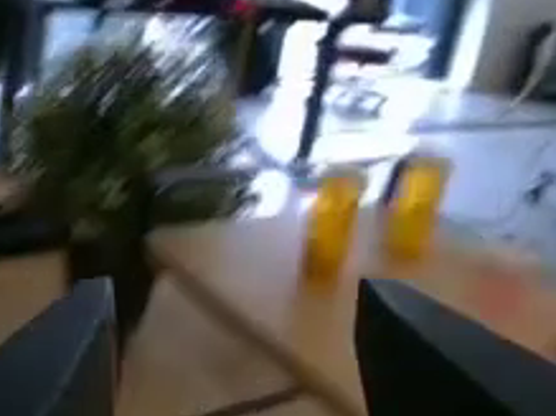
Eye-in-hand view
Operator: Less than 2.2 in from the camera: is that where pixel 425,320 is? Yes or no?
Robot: no
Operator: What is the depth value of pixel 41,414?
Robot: Roughly 6.7 cm.
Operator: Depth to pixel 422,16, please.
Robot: Somewhere near 489.2 cm.
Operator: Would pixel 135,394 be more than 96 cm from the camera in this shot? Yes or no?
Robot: no
